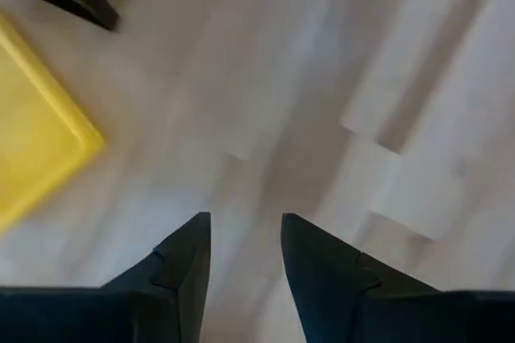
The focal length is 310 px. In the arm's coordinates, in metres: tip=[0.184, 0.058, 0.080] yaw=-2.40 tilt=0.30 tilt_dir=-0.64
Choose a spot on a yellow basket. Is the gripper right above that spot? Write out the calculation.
Yellow basket: at (8, 137)
Spot straight below the gripper: (248, 195)
Error right in the image ~ -0.166 m
Error up in the image ~ 0.039 m
Image right, in the arm's axes = (cos(yaw), sin(yaw)) = (cos(-2.40), sin(-2.40)) = (-0.737, -0.675)
Image up, in the arm's axes = (-sin(yaw), cos(yaw)) = (0.675, -0.737)
Move = error right * image right + error up * image up = -0.166 * (-0.737, -0.675) + 0.039 * (0.675, -0.737) = (0.149, 0.083) m
Goal = tip + move = (0.184, 0.058) + (0.149, 0.083) = (0.333, 0.141) m
Length of the move = sqrt(0.149**2 + 0.083**2) = 0.171 m
Lined up (within 0.02 m)? 0.171 >= 0.02, so no
